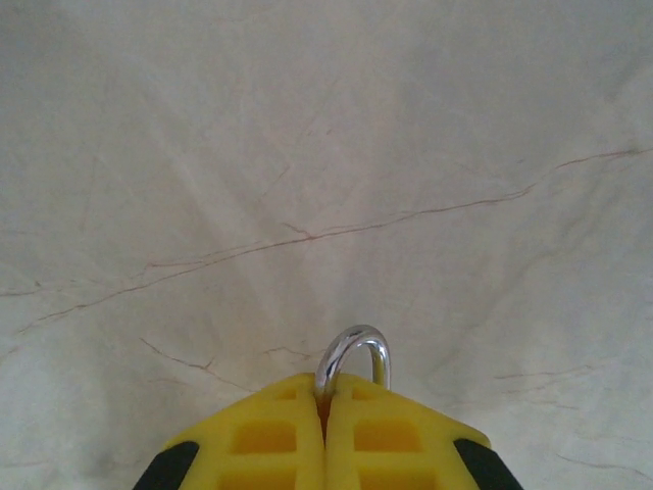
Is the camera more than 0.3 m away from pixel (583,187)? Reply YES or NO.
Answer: NO
